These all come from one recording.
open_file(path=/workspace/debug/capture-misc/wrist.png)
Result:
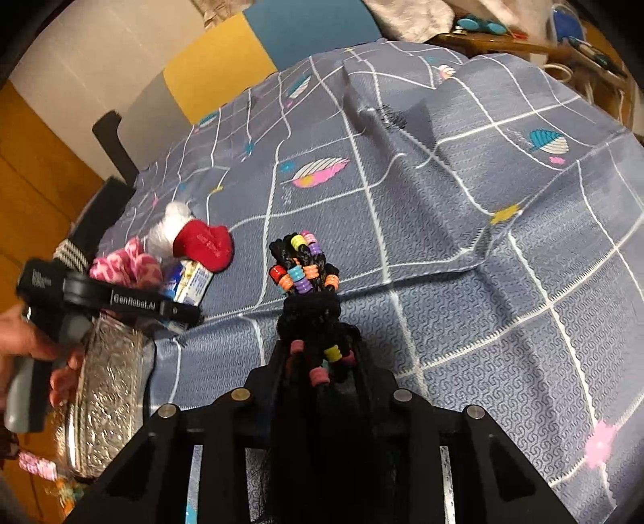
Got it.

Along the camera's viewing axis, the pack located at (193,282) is 22.8cm out.
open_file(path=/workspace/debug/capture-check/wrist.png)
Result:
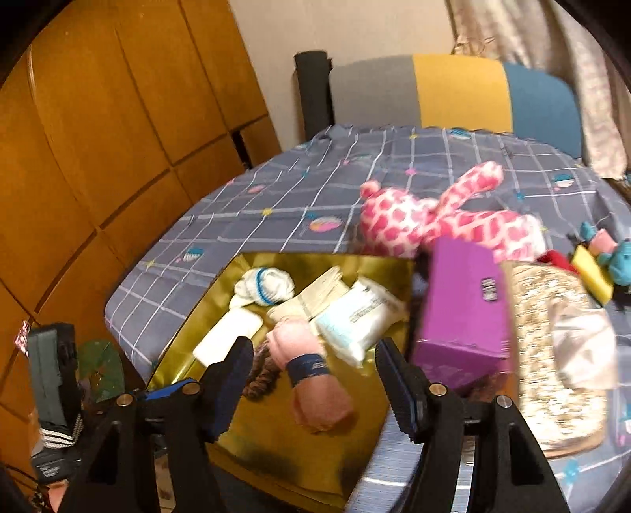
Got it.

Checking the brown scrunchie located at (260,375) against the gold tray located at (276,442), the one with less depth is the gold tray.
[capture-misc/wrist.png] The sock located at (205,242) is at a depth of 24.4cm.
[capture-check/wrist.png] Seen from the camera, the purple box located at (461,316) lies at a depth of 13.1cm.
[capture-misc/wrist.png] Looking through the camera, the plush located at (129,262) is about 26.9cm away.
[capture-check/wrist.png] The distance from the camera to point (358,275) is 31.2cm.
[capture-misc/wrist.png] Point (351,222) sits 20.1cm from the camera.
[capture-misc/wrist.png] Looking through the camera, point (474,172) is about 16.4cm away.
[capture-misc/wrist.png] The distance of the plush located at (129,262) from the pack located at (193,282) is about 14.7cm.
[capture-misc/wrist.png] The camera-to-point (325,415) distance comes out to 8.1cm.
